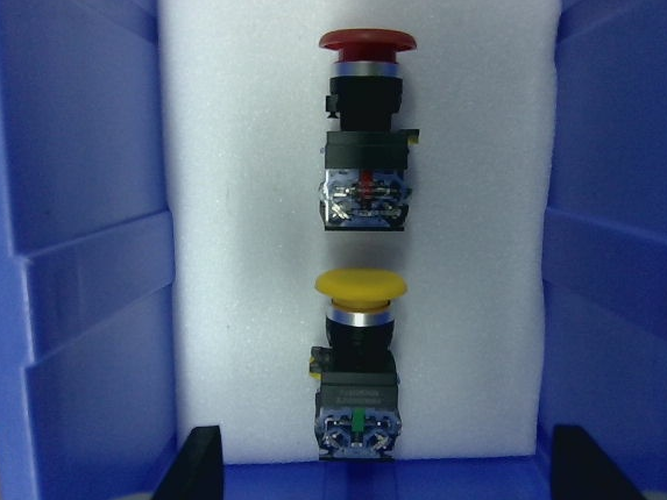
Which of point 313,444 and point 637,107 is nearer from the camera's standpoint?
point 637,107

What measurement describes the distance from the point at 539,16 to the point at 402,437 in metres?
0.20

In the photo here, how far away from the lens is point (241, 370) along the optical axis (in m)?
0.26

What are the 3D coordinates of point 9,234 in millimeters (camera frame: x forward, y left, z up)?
(152, 88, 4)

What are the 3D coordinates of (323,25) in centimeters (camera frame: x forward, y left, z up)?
(23.0, 0.4, 9.6)

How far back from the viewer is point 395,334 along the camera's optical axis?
25.5 cm

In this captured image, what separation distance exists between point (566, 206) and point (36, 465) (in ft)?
0.69

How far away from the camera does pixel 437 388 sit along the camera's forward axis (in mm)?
260

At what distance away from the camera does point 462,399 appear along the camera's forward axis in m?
0.26

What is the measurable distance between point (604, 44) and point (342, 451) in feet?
0.61

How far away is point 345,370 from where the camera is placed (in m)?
0.23

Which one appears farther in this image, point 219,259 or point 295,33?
point 219,259

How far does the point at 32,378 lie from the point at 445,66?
0.19 m

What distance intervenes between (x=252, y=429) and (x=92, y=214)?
0.13 meters

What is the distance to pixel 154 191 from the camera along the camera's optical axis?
233mm

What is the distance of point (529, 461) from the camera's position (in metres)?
0.26

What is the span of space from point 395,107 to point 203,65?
3.45 inches

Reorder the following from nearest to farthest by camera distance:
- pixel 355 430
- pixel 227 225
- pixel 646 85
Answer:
pixel 646 85 < pixel 355 430 < pixel 227 225

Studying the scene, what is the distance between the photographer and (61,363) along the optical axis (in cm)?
17.3

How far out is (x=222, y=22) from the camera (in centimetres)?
23.1

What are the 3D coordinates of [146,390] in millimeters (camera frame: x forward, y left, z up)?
(230, 78, -58)

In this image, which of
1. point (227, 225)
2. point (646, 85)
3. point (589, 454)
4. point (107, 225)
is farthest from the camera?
point (227, 225)

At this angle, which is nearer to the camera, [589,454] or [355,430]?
[589,454]
